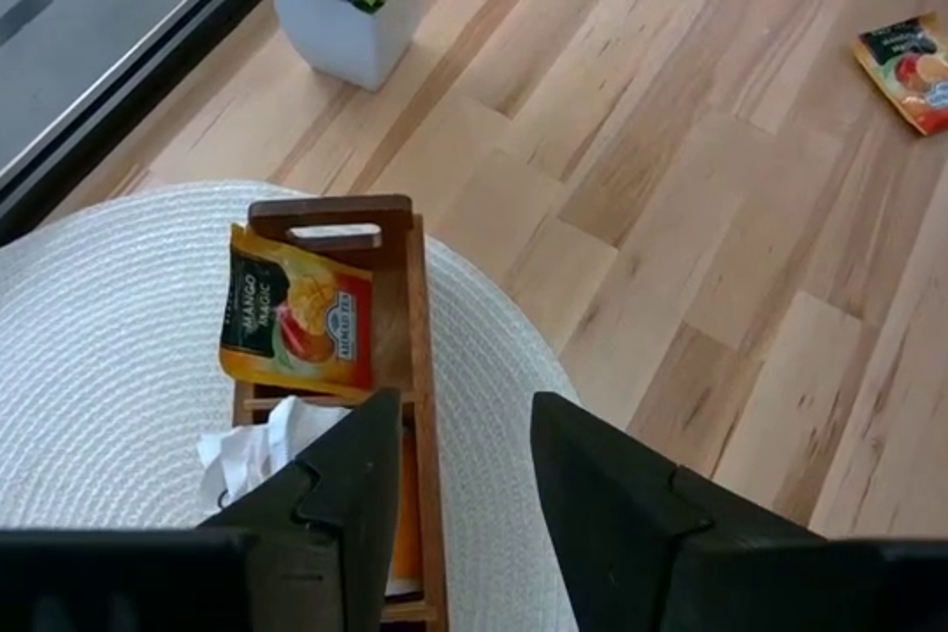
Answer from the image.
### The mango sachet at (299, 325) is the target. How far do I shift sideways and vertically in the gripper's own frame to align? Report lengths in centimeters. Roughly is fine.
Shift 7 cm left and 3 cm down.

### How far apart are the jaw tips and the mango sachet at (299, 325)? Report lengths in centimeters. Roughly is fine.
Distance is 15 cm.

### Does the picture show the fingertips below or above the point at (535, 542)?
The fingertips appear above the point at (535, 542) in the picture.

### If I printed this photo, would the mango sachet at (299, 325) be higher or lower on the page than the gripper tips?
In the photo, the mango sachet at (299, 325) appears higher than the gripper tips.

